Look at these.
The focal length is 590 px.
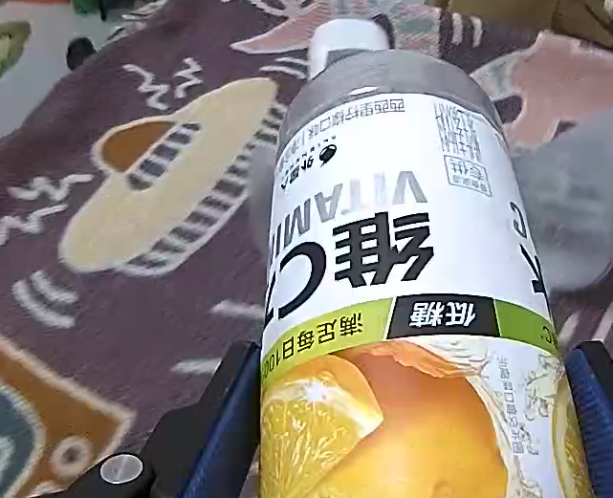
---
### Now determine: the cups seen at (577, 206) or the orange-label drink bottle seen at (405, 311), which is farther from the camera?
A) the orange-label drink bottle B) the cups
B)

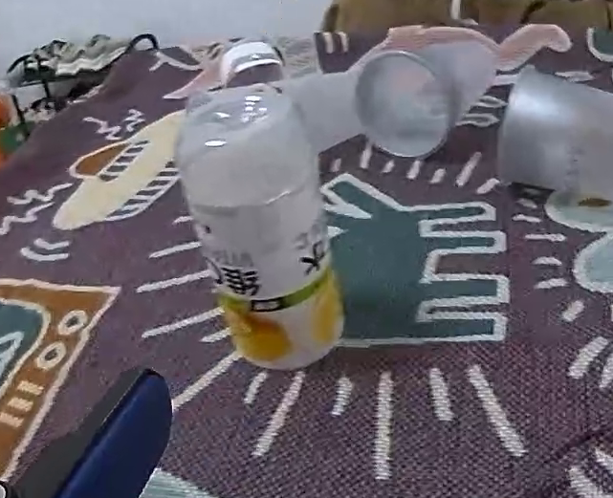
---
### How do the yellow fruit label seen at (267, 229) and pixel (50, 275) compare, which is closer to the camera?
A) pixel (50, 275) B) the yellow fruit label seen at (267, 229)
B)

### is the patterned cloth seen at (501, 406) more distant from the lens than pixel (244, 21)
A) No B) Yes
A)

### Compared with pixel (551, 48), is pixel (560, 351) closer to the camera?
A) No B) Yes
B)

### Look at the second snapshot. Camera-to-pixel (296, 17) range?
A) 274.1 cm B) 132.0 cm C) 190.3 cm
C)

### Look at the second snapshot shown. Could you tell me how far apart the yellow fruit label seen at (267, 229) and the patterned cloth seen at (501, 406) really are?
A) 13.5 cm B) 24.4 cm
A)

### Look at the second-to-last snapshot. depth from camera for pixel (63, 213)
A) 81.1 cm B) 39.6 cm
B)

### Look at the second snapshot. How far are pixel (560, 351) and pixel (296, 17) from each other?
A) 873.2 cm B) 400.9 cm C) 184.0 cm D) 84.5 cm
C)

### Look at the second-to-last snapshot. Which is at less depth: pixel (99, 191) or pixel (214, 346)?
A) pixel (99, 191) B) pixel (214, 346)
B)

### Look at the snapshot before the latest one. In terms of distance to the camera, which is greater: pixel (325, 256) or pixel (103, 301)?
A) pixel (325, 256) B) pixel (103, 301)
B)

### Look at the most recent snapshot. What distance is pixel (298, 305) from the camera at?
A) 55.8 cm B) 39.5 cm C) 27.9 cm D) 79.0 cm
C)

